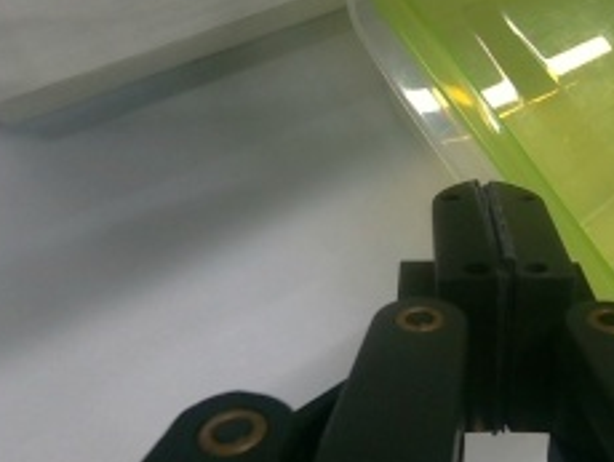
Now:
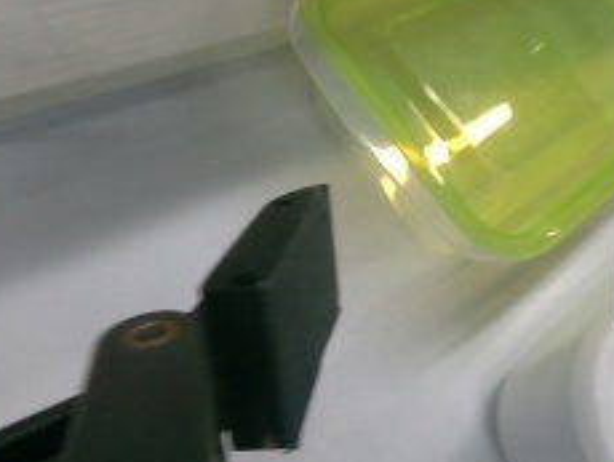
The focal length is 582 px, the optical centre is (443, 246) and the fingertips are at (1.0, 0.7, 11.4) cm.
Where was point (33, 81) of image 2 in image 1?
[98, 53]
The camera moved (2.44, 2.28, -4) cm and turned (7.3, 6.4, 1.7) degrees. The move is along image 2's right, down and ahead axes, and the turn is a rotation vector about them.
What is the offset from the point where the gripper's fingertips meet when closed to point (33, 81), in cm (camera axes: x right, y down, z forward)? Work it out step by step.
Same point in image 1: (98, 53)
Lens distortion: small
With the camera's turn undone = (98, 53) rotated by (-7.3, -6.4, -1.7) degrees = (12, 133)
Disparity in y = 133 - 81 = 52 px
Pixels from centre = 133 - 246 = -113 px
Depth = (focal length × move down - pixels from centre × move ahead) / disparity = (582 × 2.28 - (-113) × (-4)) / 52 = (1326.96 - 452) / 52 = 874.96 / 52 = 16.8 cm
Right of the camera ≈ -12.0 cm
Down from the camera ≈ -4.8 cm
Offset = (right, down, depth) - fingertips = (-12.0, -4.8, 16.8) - (1.0, 0.7, 11.4) = (-13.0, -5.5, 5.4) cm
Between the fingers? no
